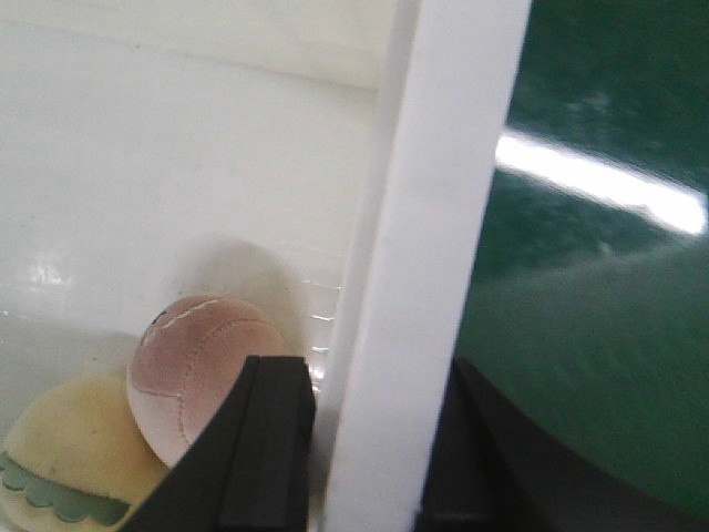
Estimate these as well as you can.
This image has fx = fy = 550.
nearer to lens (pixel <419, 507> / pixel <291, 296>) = pixel <419, 507>
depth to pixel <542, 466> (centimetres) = 7.4
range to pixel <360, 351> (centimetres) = 8.0
